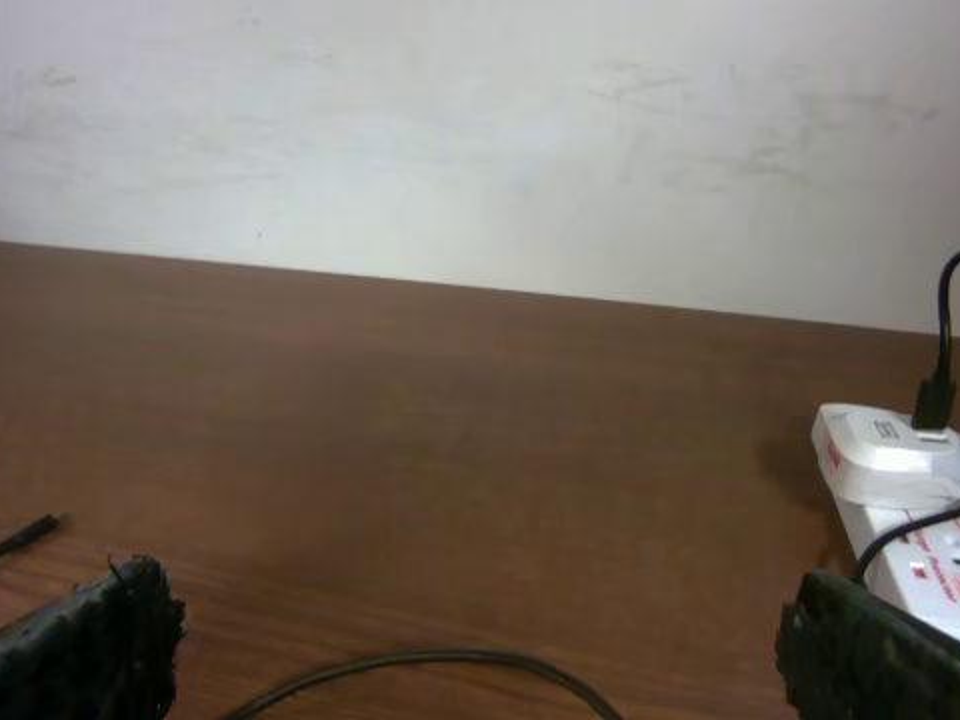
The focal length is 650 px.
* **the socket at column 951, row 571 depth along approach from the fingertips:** 0.160 meters
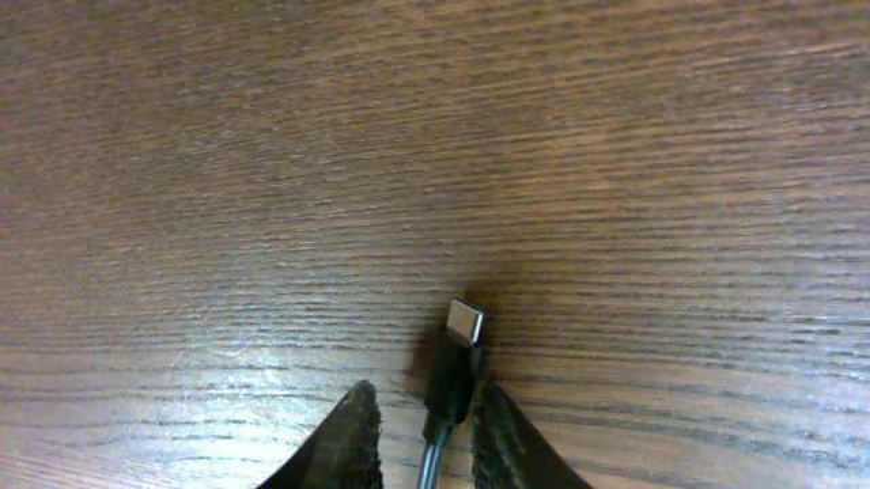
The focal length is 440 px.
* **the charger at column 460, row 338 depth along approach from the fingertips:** 0.006 meters
